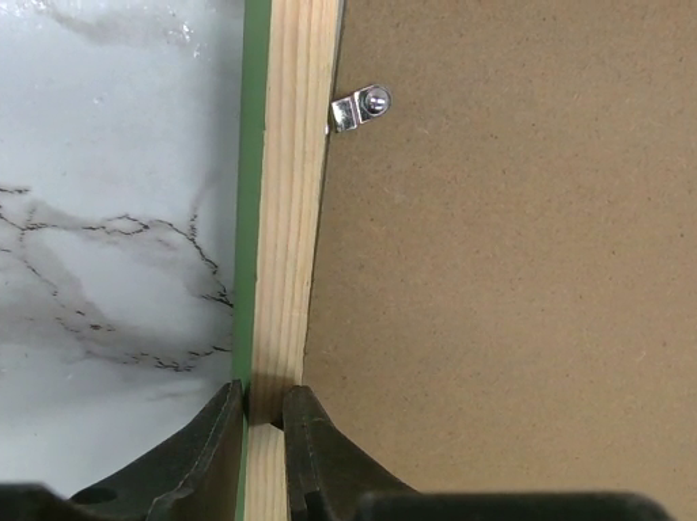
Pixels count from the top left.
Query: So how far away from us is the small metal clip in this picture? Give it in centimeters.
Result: About 14.2 cm
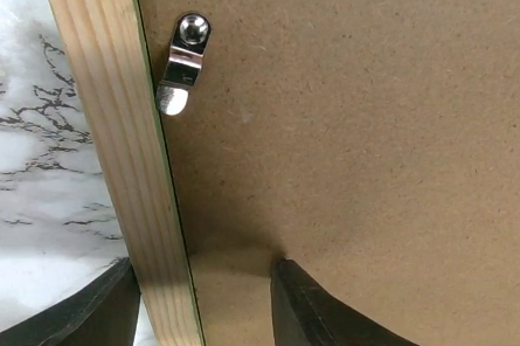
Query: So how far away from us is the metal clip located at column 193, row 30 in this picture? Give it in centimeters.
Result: About 10.5 cm
